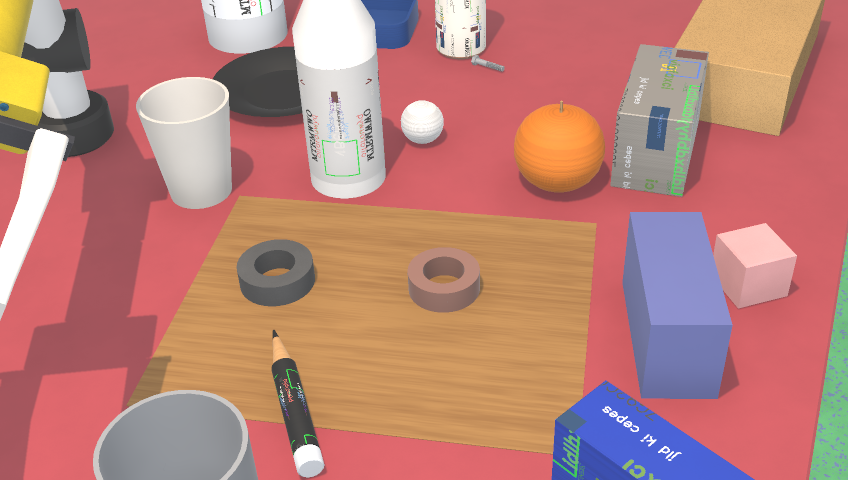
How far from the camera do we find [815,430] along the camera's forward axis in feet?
2.237

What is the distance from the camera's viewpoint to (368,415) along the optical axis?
2.310ft

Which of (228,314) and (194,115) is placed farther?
(194,115)

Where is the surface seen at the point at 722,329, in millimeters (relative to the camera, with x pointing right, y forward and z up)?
(192, 665, -57)

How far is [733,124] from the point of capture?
38.14 inches

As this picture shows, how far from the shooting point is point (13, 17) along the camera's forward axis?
1.989ft

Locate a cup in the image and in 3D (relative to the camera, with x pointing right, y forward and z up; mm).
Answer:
(190, 143), at (-191, 850, 79)

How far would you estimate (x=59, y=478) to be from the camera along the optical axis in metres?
0.672

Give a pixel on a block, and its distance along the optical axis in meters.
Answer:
[675,306], 0.679 meters

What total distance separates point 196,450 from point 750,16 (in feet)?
2.267

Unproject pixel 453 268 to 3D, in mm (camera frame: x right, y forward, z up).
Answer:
(23, 810, -22)

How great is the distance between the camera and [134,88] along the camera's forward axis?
1071mm

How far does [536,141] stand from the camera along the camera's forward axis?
33.81 inches

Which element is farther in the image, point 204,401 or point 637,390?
point 637,390

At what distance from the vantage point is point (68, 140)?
0.581 metres

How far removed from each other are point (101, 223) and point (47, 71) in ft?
1.030

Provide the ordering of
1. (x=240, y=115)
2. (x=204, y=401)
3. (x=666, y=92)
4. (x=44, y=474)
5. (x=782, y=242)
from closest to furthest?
(x=204, y=401) < (x=44, y=474) < (x=782, y=242) < (x=666, y=92) < (x=240, y=115)

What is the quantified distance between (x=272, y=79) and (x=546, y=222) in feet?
1.182

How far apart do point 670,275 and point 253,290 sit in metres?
0.310
